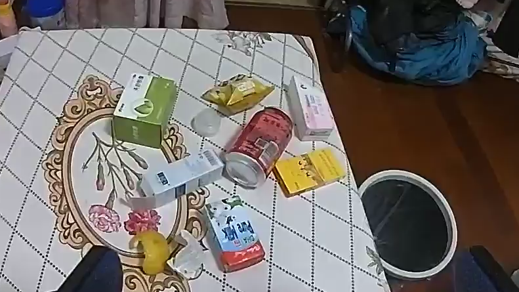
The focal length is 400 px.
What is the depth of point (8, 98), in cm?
52.4
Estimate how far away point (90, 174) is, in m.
0.495
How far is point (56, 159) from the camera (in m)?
0.491
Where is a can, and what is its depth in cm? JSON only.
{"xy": [267, 133], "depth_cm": 53.9}
